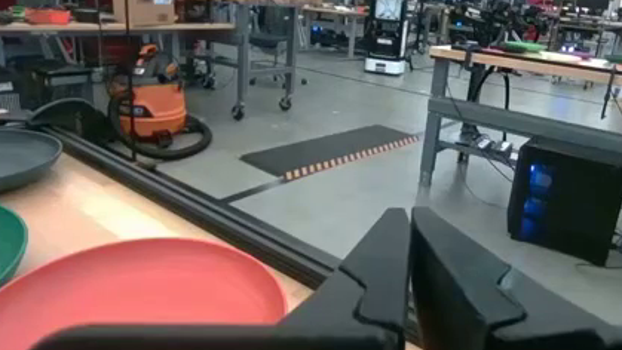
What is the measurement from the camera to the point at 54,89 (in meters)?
2.751

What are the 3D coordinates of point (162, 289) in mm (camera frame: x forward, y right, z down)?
(404, -117, 91)

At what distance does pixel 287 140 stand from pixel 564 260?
76.70 inches

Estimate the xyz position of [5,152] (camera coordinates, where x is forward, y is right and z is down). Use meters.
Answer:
(0.633, -0.378, -0.030)

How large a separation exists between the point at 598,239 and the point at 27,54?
11.148 ft

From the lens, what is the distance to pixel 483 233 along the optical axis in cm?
230.3

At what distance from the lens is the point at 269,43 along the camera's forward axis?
4.183 meters

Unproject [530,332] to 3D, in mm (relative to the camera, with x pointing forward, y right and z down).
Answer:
(54, 26, 18)

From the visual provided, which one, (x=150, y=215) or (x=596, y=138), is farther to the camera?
(x=596, y=138)

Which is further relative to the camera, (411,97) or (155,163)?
(411,97)

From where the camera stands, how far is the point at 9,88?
2.570 meters

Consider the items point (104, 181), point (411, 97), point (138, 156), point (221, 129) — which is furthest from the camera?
point (411, 97)

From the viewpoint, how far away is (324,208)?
2455 millimetres

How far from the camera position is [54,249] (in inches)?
17.89

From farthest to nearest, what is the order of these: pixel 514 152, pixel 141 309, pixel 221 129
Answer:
pixel 221 129, pixel 514 152, pixel 141 309

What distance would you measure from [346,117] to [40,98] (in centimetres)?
219.1

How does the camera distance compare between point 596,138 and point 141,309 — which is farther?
point 596,138

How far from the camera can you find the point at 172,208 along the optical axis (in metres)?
0.533

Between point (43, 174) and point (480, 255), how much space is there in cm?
61.2

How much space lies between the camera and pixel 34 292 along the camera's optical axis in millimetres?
358

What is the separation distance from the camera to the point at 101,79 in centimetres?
311.7

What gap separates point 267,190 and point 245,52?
5.169ft

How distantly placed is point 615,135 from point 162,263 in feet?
7.067
